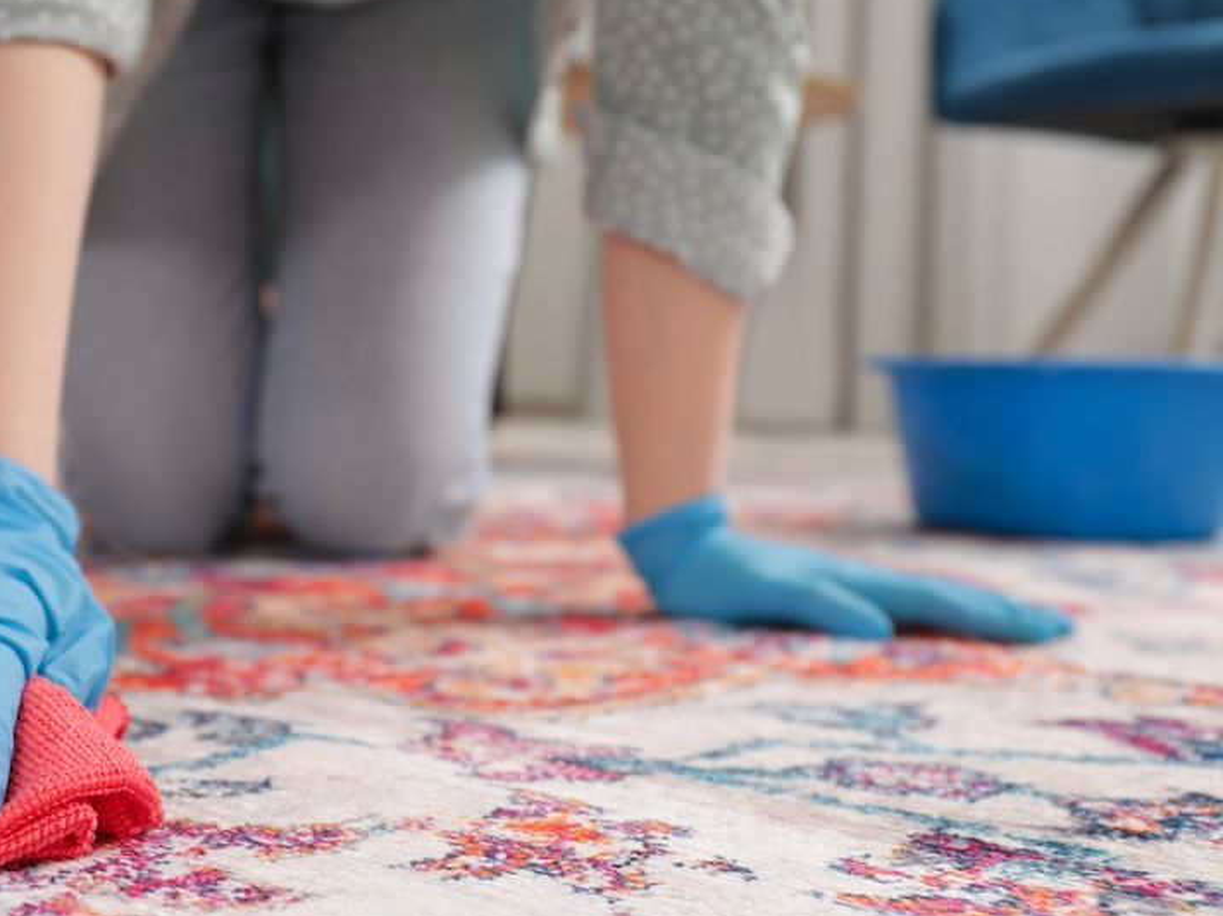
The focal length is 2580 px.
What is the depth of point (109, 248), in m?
1.484
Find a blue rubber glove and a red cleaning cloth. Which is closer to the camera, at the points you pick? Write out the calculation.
Blue rubber glove: at (808, 586), depth: about 117.0 cm
Red cleaning cloth: at (24, 830), depth: about 77.2 cm
Depths: 77.2 < 117.0
Answer: red cleaning cloth
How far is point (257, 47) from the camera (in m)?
1.519
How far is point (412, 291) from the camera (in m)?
1.490
